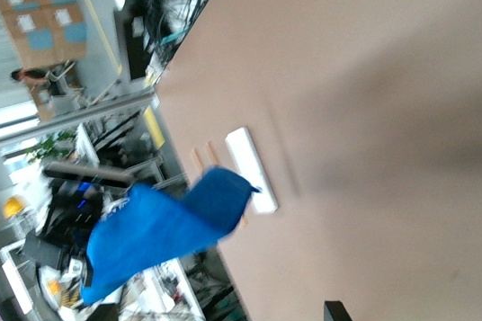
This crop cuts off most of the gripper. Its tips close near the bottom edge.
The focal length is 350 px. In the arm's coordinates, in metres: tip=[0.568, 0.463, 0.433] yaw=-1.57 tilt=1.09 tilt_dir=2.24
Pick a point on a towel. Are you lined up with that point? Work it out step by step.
Towel: pixel (165, 235)
Spot straight below the gripper: right of the picture
Gap right in the picture ≈ -0.198 m
Gap up in the picture ≈ -0.158 m
Picture right, in the arm's axes = (cos(yaw), sin(yaw)) = (cos(-1.57), sin(-1.57)) = (0.001, -1.000)
Picture up, in the arm's axes = (-sin(yaw), cos(yaw)) = (1.000, 0.001)
Move = gap right × picture right + gap up × picture up = -0.198 × (0.001, -1.000) + (-0.158) × (1.000, 0.001) = (-0.158, 0.198) m
Target = tip + move = (0.568, 0.463) + (-0.158, 0.198) = (0.410, 0.661) m
Distance to move = √((-0.158)² + 0.198²) = 0.253 m
Lined up (within 0.02 m)? 0.253 ≥ 0.02, so no
